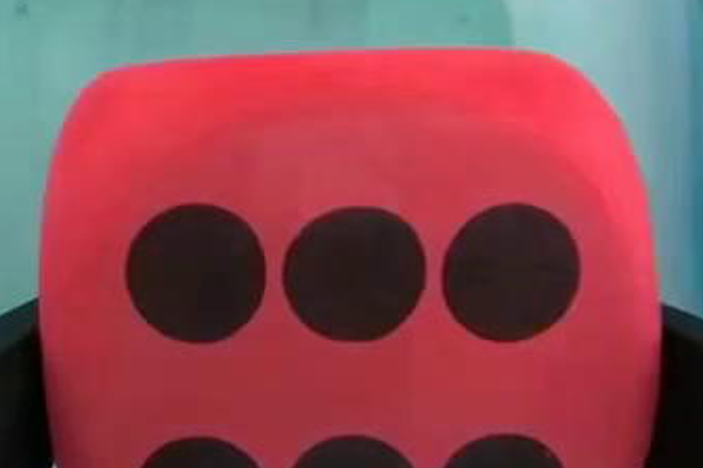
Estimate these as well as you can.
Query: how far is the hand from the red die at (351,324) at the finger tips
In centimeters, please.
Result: 2.9 cm.
